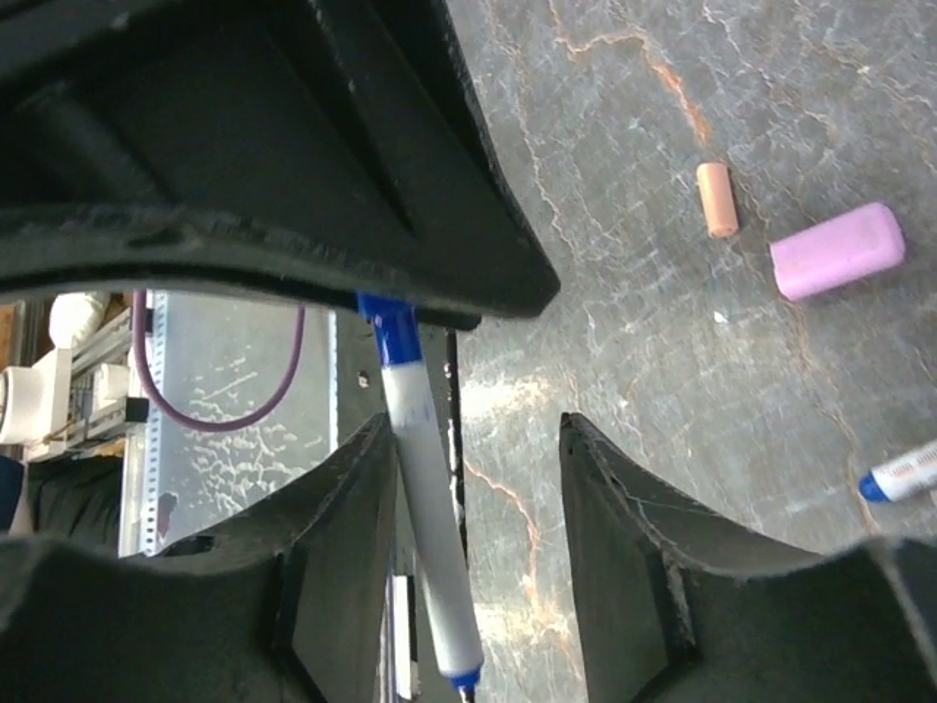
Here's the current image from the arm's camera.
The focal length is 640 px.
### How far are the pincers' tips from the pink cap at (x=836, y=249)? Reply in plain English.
Right now, the pink cap at (x=836, y=249) is 15.3 centimeters from the gripper tips.

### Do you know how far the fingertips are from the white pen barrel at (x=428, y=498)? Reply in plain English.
Measured from the fingertips, the white pen barrel at (x=428, y=498) is 2.6 centimeters away.

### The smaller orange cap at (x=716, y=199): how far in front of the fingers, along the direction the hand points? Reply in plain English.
The fingertips would draw even with the smaller orange cap at (x=716, y=199) after a forward move of 13.7 centimeters.

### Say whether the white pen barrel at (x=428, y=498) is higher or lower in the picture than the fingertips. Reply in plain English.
The white pen barrel at (x=428, y=498) is lower in the picture.

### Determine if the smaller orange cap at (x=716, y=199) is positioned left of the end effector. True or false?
false

